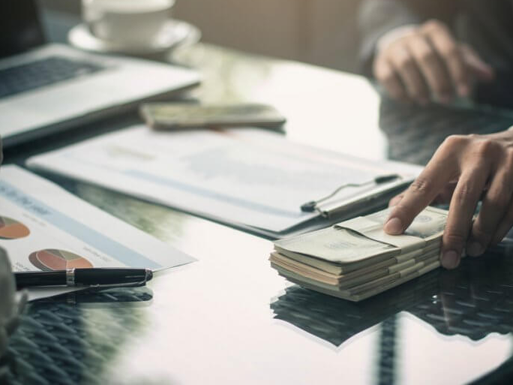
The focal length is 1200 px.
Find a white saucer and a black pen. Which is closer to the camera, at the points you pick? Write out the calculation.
White saucer: at (148, 48), depth ≈ 129.5 cm
Black pen: at (84, 277), depth ≈ 79.9 cm
Depths: 79.9 < 129.5
Closer: black pen
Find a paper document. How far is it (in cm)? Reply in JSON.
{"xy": [223, 171], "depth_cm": 97.9}
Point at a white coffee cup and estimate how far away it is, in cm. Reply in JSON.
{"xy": [126, 12], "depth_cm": 128.2}
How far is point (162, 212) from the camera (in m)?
0.913
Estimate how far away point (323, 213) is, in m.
0.889
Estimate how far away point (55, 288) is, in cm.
80.2
